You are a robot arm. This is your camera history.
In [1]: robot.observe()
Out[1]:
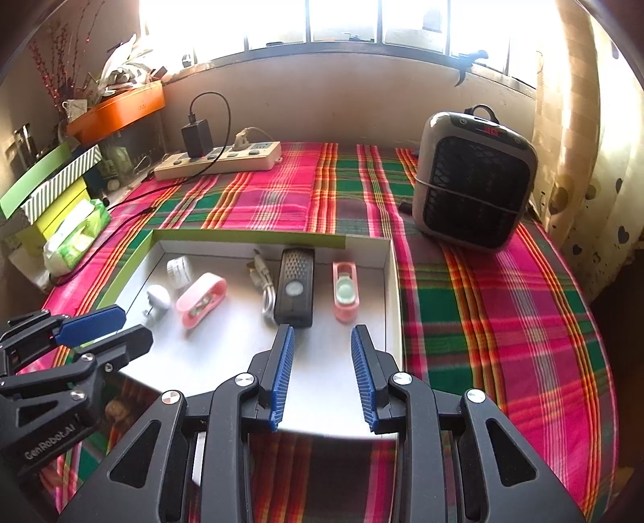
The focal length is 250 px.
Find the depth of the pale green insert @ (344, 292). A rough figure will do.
The pale green insert @ (344, 292) lies at roughly 17 centimetres from the camera.

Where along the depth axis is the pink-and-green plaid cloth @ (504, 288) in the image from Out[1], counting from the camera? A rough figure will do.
The pink-and-green plaid cloth @ (504, 288) in the image from Out[1] lies at roughly 20 centimetres from the camera.

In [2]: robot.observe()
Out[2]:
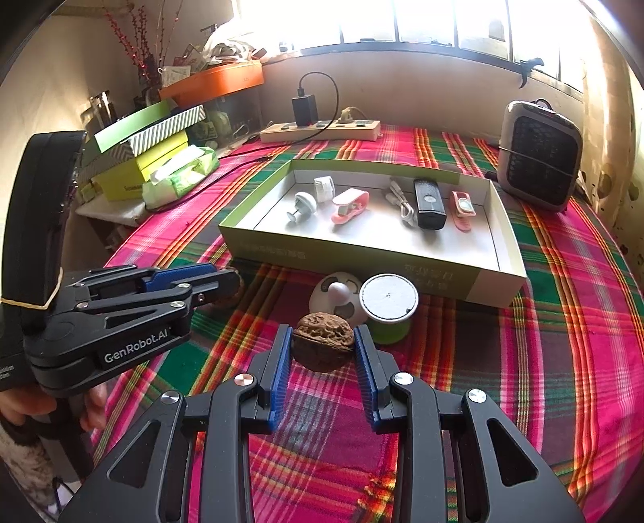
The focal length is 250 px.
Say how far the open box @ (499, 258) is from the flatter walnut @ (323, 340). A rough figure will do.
The segment joining the open box @ (499, 258) and the flatter walnut @ (323, 340) has a length of 17 centimetres.

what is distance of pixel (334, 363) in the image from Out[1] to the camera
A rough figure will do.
Seen from the camera, pixel (334, 363) in the image from Out[1] lies at a depth of 16 centimetres.

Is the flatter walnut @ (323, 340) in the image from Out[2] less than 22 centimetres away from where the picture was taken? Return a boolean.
true

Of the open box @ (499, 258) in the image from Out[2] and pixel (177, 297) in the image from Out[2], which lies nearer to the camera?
Comparing the open box @ (499, 258) in the image from Out[2] with pixel (177, 297) in the image from Out[2], the nearer to the camera is pixel (177, 297) in the image from Out[2].

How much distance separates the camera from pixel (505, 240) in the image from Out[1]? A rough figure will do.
The camera sees pixel (505, 240) in the image from Out[1] at a depth of 20 centimetres.

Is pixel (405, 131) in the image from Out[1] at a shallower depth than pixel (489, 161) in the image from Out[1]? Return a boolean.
false

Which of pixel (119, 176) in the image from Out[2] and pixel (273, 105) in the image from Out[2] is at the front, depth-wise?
Comparing pixel (119, 176) in the image from Out[2] with pixel (273, 105) in the image from Out[2], the nearer to the camera is pixel (119, 176) in the image from Out[2].

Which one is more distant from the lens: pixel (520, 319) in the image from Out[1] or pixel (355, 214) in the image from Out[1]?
Of pixel (520, 319) in the image from Out[1] and pixel (355, 214) in the image from Out[1], the one with the larger depth is pixel (355, 214) in the image from Out[1].

